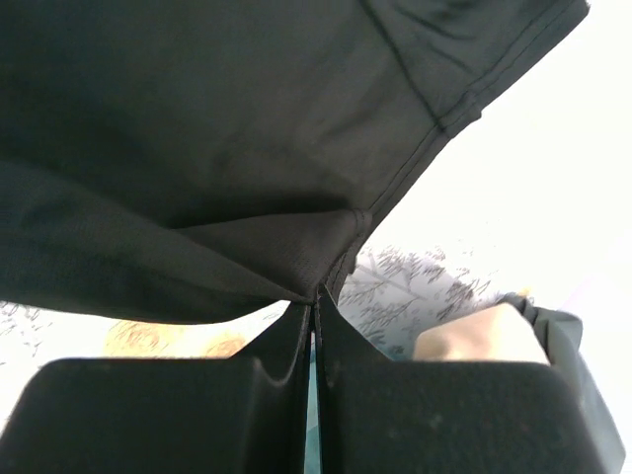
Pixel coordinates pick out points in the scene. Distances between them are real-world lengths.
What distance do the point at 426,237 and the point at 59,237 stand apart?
20.3 centimetres

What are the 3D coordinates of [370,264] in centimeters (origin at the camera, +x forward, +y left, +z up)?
(24.3, -3.4, -1.4)

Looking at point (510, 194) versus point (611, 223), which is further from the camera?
point (611, 223)

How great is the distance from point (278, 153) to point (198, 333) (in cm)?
10.4

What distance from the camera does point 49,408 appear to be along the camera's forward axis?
0.103 feet

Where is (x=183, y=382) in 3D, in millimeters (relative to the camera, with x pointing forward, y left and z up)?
(33, 11, -12)

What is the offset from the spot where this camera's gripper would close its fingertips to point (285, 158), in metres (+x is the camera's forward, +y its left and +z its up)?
(0.033, 0.013, 0.058)

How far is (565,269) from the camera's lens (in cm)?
37.7

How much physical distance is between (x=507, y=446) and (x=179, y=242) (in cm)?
15.2

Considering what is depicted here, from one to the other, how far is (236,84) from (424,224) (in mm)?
148

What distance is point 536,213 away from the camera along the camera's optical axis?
1.003 feet

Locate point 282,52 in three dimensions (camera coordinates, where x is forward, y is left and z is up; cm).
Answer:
(15.9, 1.4, 7.8)

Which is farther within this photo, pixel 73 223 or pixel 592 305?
pixel 592 305

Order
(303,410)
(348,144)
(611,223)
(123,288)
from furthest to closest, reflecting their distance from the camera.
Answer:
1. (611,223)
2. (348,144)
3. (123,288)
4. (303,410)

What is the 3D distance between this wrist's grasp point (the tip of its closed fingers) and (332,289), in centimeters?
7.8

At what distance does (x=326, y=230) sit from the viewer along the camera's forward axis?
175mm

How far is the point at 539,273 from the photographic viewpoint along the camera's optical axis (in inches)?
13.97

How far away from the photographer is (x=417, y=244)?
0.255 meters

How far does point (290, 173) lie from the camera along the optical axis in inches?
7.34

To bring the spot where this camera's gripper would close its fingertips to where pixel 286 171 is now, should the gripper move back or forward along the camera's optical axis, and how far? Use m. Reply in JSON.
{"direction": "forward", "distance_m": 0.036}

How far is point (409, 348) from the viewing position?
0.310 m

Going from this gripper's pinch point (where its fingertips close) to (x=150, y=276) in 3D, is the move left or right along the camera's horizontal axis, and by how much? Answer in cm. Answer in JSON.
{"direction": "left", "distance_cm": 7.1}

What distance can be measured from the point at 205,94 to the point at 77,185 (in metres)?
0.060

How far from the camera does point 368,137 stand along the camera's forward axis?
19.8cm

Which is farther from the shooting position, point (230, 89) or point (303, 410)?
point (230, 89)

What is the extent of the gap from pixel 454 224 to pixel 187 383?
10.04 inches

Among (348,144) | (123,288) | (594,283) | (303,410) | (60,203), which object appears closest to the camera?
(303,410)
